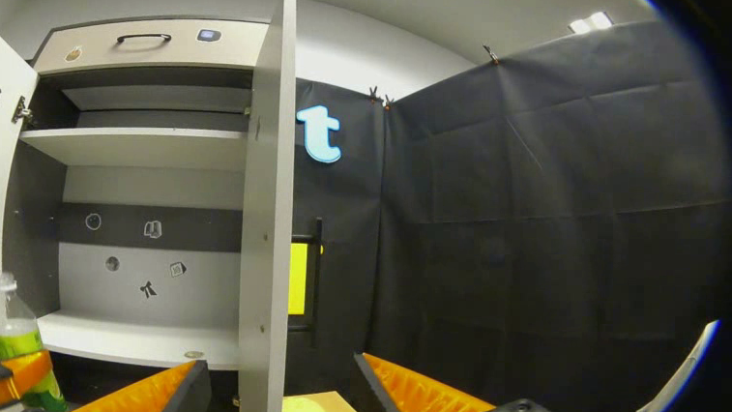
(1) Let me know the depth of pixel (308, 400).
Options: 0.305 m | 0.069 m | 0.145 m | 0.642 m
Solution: 0.642 m
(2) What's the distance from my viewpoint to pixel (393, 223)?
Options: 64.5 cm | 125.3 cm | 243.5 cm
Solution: 125.3 cm
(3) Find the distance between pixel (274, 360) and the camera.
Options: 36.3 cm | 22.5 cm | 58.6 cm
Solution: 22.5 cm
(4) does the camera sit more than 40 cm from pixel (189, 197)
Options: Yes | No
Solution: Yes
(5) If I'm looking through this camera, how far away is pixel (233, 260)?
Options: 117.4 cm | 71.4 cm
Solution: 71.4 cm
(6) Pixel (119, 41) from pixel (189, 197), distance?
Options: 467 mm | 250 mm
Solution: 467 mm
